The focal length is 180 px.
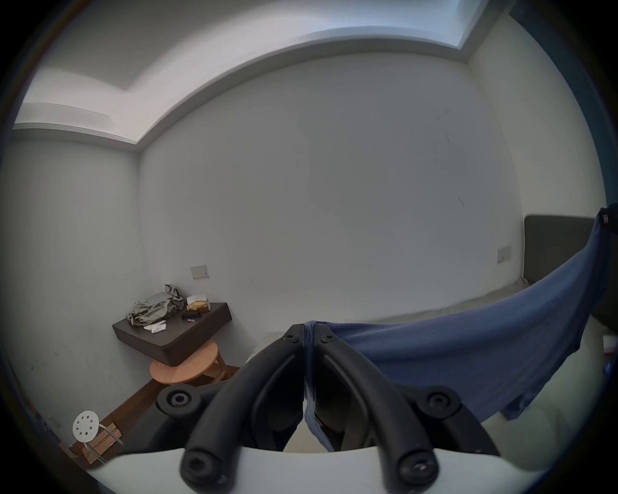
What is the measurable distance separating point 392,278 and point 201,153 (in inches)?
61.23

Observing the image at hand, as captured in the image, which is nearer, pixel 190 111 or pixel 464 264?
pixel 464 264

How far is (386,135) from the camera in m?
0.861

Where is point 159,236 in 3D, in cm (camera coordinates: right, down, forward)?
(-132.0, -10.0, 126.1)

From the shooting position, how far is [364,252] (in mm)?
977

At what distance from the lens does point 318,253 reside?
102.5cm

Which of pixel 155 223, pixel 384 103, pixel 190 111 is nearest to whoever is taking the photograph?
pixel 384 103

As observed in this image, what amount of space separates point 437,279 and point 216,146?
1698 millimetres

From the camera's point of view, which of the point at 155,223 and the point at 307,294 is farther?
the point at 155,223

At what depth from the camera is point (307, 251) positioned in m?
1.035

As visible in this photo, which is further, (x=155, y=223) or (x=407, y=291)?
(x=155, y=223)

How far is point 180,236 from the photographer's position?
1.207 meters

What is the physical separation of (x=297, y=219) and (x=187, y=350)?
972 millimetres

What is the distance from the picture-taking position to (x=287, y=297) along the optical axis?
3.601ft

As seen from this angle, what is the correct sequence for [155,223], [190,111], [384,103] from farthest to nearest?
[155,223] > [190,111] > [384,103]

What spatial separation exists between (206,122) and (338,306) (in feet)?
5.382

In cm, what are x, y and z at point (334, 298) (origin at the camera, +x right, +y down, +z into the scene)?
(15.0, 30.0, 104.4)

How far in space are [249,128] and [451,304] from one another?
1744 millimetres

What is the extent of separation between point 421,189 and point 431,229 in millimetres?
236

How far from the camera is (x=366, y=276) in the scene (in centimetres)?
99.3

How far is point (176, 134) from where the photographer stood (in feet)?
3.637

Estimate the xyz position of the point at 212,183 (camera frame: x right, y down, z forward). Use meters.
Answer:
(-0.667, -0.440, 1.094)

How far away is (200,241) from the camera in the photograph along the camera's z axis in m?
1.170
